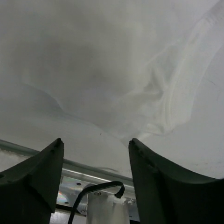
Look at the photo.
Looking at the metal rail at (2, 142) and the white t-shirt at (101, 69), the one closer to the robot's fingers is the white t-shirt.
